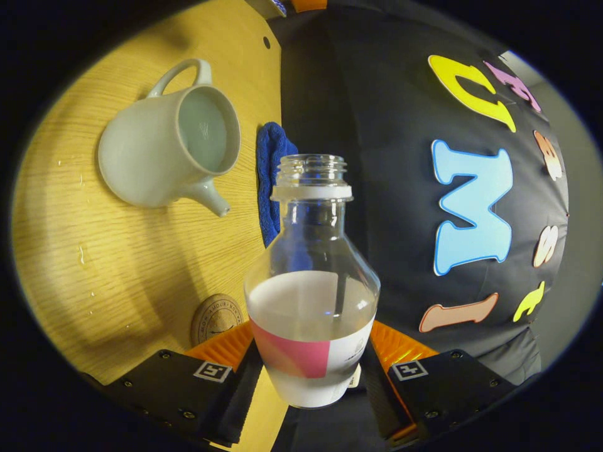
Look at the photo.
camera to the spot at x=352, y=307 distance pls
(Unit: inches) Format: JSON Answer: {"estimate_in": 2.7}
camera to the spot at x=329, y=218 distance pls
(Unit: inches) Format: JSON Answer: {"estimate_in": 3.0}
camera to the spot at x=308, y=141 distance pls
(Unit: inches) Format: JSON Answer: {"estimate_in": 15.4}
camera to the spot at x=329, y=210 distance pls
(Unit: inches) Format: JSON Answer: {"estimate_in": 3.0}
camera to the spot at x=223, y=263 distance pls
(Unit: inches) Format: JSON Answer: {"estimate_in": 9.7}
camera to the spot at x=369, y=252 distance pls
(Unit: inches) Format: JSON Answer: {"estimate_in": 16.1}
